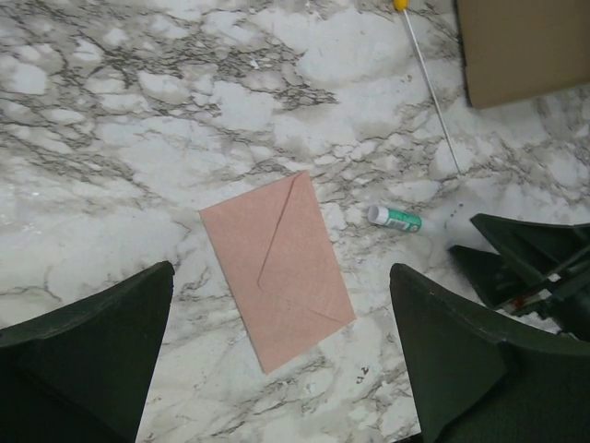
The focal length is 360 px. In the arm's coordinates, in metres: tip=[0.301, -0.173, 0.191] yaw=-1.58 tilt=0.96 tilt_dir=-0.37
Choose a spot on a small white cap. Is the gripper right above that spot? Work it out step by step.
Small white cap: pixel (378, 214)
Spot straight below the gripper: (196, 249)
Offset right in the image ≈ 0.182 m
Offset up in the image ≈ 0.031 m
Image right, in the arm's axes = (cos(yaw), sin(yaw)) = (cos(-1.58), sin(-1.58)) = (-0.009, -1.000)
Image up, in the arm's axes = (-sin(yaw), cos(yaw)) = (1.000, -0.009)
Move = offset right · image right + offset up · image up = 0.182 · (-0.009, -1.000) + 0.031 · (1.000, -0.009) = (0.029, -0.182) m
Goal = tip + move = (0.301, -0.173) + (0.029, -0.182) = (0.330, -0.355) m
Length of the move = √(0.029² + (-0.182)²) = 0.184 m
Lined up (within 0.02 m)? 0.184 ≥ 0.02, so no
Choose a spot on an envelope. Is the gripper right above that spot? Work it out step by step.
Envelope: pixel (267, 233)
Spot straight below the gripper: (196, 249)
Offset right in the image ≈ 0.064 m
Offset up in the image ≈ 0.013 m
Image right, in the arm's axes = (cos(yaw), sin(yaw)) = (cos(-1.58), sin(-1.58)) = (-0.009, -1.000)
Image up, in the arm's axes = (-sin(yaw), cos(yaw)) = (1.000, -0.009)
Move = offset right · image right + offset up · image up = 0.064 · (-0.009, -1.000) + 0.013 · (1.000, -0.009) = (0.012, -0.064) m
Goal = tip + move = (0.301, -0.173) + (0.012, -0.064) = (0.313, -0.237) m
Length of the move = √(0.012² + (-0.064)²) = 0.065 m
Lined up (within 0.02 m)? 0.065 ≥ 0.02, so no
